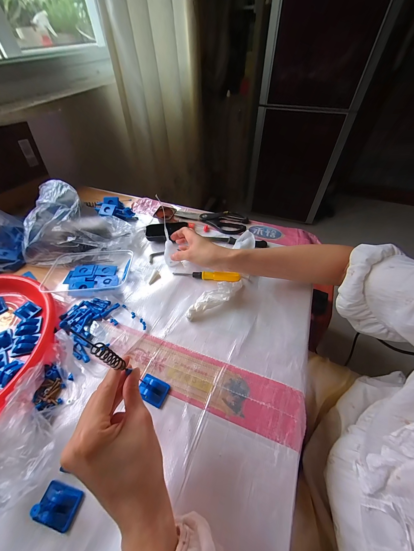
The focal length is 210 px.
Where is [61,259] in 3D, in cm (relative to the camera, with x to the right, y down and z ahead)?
(-33.5, -3.7, 49.4)

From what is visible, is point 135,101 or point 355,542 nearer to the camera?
point 355,542

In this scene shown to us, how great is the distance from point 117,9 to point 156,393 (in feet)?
3.728

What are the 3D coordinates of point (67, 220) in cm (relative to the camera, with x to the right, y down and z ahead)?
(-30.1, -11.8, 46.3)

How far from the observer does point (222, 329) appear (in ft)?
1.295

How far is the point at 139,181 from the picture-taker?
3.732 feet

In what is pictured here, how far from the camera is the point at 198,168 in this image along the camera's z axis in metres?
1.719

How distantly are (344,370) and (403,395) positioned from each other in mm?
257

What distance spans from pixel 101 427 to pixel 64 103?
1.009m

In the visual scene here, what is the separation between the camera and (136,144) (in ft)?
3.383

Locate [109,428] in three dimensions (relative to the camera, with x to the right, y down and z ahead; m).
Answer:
(-0.087, 0.137, 0.192)

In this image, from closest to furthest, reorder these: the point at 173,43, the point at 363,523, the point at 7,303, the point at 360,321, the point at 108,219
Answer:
the point at 363,523 → the point at 360,321 → the point at 7,303 → the point at 108,219 → the point at 173,43

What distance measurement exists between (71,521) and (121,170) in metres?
1.146

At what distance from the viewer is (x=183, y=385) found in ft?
1.091

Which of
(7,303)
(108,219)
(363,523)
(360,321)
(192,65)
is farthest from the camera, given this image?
(192,65)

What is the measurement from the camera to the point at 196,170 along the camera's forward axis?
1710 mm

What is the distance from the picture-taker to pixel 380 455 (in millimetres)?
264

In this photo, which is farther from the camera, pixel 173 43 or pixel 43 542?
pixel 173 43

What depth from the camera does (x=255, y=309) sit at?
41.8cm

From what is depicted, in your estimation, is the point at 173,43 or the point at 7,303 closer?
the point at 7,303

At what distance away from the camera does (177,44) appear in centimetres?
104.6

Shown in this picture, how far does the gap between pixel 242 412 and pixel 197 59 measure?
1686mm

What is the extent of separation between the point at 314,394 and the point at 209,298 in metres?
0.274
